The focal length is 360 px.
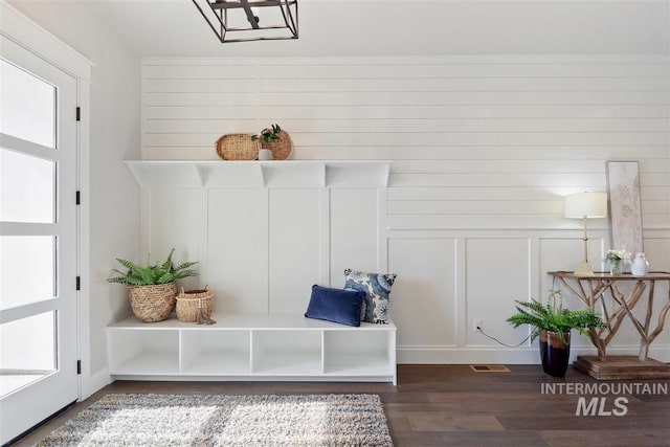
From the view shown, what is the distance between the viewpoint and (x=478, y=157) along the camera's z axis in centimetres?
322

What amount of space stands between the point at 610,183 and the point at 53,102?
429 cm

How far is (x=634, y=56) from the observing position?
127 inches

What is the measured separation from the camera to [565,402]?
246cm

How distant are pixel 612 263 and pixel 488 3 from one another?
2.22 m

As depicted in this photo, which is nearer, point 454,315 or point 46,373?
point 46,373

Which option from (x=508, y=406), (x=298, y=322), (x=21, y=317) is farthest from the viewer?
(x=298, y=322)

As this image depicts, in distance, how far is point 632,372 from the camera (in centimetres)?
282

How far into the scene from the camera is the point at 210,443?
1.96 metres

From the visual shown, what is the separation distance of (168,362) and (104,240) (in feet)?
3.54

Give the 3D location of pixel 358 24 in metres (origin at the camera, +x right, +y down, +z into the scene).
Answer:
(0.18, -1.51, 2.75)

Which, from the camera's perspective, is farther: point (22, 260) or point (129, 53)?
point (129, 53)

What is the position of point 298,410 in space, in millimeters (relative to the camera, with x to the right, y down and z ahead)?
(-229, 1187, 2299)

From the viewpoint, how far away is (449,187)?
321 cm

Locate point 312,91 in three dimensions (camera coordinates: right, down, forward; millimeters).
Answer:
(-202, -1182, 3252)

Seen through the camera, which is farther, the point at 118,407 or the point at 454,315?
the point at 454,315

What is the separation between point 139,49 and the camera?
3.13 metres

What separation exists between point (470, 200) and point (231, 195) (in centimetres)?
211

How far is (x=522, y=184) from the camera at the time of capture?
3.21 metres

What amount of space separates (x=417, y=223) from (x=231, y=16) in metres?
2.16

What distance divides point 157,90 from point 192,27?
742 millimetres

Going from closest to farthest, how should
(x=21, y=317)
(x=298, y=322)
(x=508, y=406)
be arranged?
(x=21, y=317) < (x=508, y=406) < (x=298, y=322)

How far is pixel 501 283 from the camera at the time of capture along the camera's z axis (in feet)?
10.5
